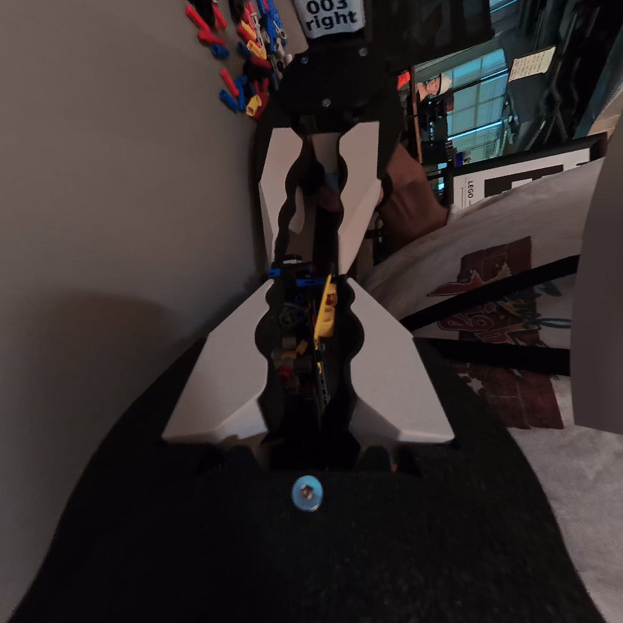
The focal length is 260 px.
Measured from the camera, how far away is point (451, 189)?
69.2 cm

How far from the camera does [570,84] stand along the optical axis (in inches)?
164.19

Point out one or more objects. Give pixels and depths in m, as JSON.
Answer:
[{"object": "yellow beam", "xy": [326, 310], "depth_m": 0.124}, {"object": "model", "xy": [303, 340], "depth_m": 0.137}]

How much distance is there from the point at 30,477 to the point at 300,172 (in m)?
0.200

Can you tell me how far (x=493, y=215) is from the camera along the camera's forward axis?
26.1 centimetres

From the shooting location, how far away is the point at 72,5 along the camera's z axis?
0.343ft

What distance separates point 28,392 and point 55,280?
0.039m

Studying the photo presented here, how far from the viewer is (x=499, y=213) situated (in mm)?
257

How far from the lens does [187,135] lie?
15.0 cm

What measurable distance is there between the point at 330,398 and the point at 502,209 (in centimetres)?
25.8

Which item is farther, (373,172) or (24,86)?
(373,172)

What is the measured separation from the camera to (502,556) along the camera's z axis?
0.138 feet

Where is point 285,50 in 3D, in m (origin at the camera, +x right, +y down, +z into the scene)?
(-0.026, -0.259, 0.259)

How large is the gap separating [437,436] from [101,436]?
12.3 centimetres

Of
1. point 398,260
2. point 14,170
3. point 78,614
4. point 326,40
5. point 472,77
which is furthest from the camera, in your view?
point 472,77

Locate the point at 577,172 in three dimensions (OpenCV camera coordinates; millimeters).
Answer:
(250, -131, 245)

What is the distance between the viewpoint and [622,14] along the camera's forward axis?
10.549ft

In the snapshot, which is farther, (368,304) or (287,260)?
(287,260)
